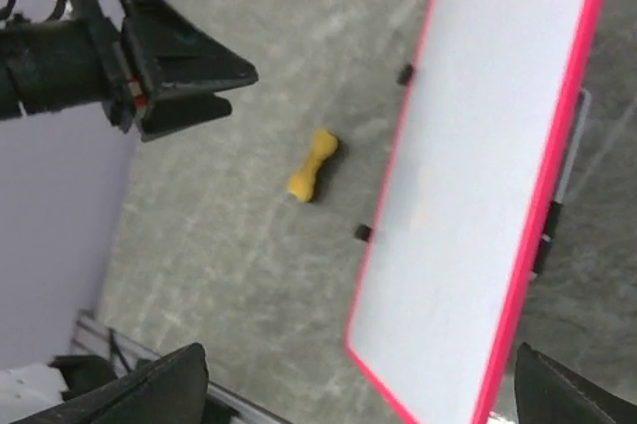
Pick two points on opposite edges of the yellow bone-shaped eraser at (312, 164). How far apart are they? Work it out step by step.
True size: about 7.2 cm
Endpoints: (296, 197), (329, 132)
Size in the image = sqrt((329 - 296)^2 + (197 - 132)^2) = 73 px
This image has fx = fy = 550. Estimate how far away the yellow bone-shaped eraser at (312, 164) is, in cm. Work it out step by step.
Depth = focal length * true size / size in the image = 550 * 7.2 / 73 = 54.2 cm
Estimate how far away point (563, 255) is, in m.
0.41
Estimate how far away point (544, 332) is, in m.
0.41
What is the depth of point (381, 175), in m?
0.52
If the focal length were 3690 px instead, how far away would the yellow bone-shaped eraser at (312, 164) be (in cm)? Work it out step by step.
Depth = focal length * true size / size in the image = 3690 * 7.2 / 73 = 363.9 cm
